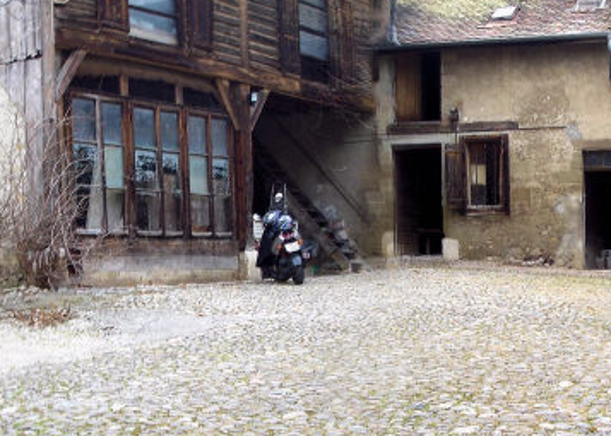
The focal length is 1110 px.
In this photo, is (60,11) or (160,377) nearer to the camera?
(160,377)

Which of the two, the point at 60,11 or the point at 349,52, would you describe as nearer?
the point at 60,11

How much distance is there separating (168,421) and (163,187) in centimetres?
1052

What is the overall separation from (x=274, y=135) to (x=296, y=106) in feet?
5.19

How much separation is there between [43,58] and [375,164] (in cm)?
1121

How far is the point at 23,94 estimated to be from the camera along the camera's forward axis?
14.9 metres

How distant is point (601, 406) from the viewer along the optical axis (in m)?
7.32

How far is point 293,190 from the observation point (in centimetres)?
2339

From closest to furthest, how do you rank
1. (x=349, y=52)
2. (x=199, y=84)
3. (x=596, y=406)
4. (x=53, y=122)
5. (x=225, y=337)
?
(x=596, y=406) < (x=225, y=337) < (x=53, y=122) < (x=199, y=84) < (x=349, y=52)

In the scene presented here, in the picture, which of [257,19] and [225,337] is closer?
[225,337]

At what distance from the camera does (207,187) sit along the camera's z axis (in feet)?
59.8

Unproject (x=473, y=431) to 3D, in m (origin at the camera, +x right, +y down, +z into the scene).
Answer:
(0.97, 1.25, 6.55)

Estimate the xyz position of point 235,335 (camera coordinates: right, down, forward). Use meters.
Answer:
(-0.70, 1.17, 10.91)

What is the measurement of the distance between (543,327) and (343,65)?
1195cm

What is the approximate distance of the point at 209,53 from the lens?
58.7 feet

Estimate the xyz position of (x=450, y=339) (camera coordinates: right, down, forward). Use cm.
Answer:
(138, 116, 1068)

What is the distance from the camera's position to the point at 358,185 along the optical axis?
24720 mm

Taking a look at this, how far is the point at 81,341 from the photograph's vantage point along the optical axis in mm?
10532

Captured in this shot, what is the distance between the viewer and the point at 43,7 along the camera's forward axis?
14.7m

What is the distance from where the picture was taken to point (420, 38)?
24.1 m

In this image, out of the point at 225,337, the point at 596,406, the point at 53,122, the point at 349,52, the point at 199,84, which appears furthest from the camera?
the point at 349,52

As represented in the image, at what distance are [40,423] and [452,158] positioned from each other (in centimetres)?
1826

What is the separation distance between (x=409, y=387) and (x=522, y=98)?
664 inches
